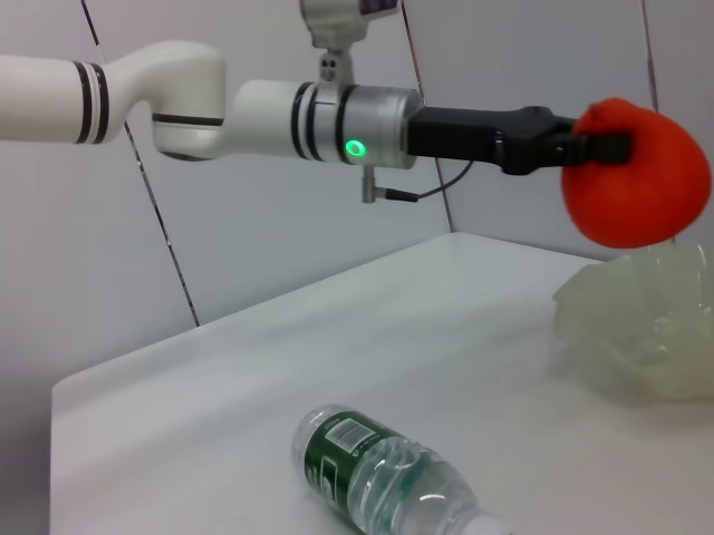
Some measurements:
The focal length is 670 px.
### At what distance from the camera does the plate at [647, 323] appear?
57.3 centimeters

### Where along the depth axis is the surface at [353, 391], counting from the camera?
61.2 centimeters

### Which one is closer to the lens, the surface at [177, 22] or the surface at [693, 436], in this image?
the surface at [693, 436]

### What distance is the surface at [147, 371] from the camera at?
79.3 centimeters

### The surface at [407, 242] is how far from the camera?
102.4 centimeters

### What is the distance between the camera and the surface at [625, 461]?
42.5 centimeters

